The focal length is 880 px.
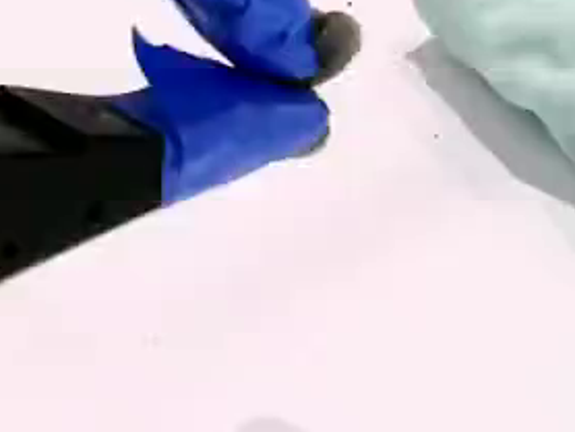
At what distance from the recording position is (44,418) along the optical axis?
164 mm

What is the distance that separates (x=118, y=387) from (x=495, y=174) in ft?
0.282

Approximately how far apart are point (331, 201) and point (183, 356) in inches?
1.96

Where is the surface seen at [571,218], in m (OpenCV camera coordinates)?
(0.055, 0.001, 0.168)

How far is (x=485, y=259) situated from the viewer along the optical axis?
165 millimetres

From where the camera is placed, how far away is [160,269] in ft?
0.627

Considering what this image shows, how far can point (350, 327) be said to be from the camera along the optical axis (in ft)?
0.526

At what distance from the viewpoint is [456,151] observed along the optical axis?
0.198 meters

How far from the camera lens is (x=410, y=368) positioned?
0.148 meters

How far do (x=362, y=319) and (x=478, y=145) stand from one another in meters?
0.060

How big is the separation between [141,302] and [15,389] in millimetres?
26

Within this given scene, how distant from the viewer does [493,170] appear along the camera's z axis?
7.40 inches

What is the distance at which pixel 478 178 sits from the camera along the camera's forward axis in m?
0.187

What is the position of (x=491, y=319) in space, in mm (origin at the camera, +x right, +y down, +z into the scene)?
(35, 19, 151)

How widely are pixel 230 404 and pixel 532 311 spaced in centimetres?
5.3

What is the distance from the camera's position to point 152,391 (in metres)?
0.162

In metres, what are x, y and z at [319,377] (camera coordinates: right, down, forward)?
(0.006, 0.029, 0.153)

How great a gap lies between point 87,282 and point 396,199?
66mm
